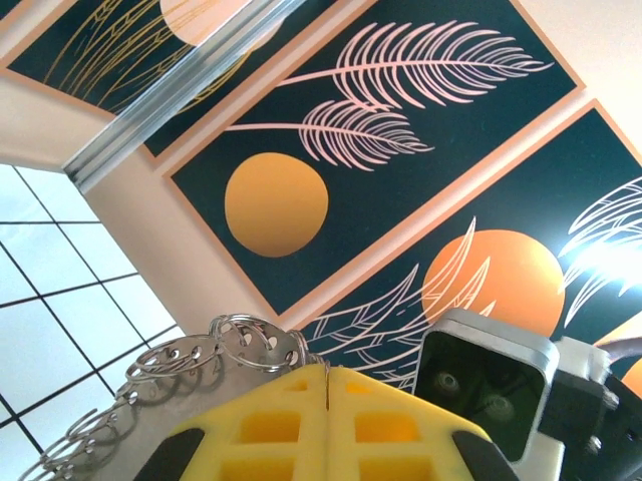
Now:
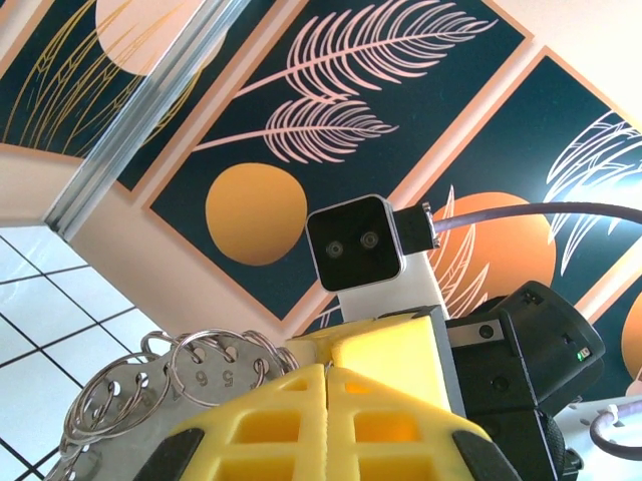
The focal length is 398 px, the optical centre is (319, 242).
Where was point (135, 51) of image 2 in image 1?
[192, 20]
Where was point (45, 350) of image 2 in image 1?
[46, 299]
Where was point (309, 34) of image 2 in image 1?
[364, 39]
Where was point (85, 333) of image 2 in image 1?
[86, 290]
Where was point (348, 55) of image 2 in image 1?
[399, 67]
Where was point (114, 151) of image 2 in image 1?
[148, 115]
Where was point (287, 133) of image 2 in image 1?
[322, 132]
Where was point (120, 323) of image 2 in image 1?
[122, 286]
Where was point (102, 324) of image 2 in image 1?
[104, 284]
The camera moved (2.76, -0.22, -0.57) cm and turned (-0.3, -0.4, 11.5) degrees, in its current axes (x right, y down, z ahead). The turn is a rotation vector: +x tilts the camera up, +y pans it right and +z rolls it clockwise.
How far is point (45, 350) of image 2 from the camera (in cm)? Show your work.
Match in image 1: (46, 299)
Lens distortion: small
With the camera's turn undone = (46, 299) rotated by (0.3, 0.4, -11.5) degrees = (67, 349)
Disparity in x = 67 - 45 = 22 px
Pixels from centre = 67 - 319 = -252 px
Depth = (focal length * move right - pixels from centre * move ahead) / disparity = (398 * 2.76 - (-252) * (-0.57)) / 22 = (1098.48 - 143.64) / 22 = 954.84 / 22 = 43.4 cm
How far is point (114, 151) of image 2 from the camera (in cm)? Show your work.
Match in image 1: (148, 115)
Lens distortion: small
With the camera's turn undone = (148, 115) rotated by (0.3, 0.4, -11.5) degrees = (129, 149)
Disparity in x = 129 - 114 = 15 px
Pixels from centre = 129 - 319 = -190 px
Depth = (focal length * move right - pixels from centre * move ahead) / disparity = (398 * 2.76 - (-190) * (-0.57)) / 15 = (1098.48 - 108.3) / 15 = 990.18 / 15 = 66.0 cm
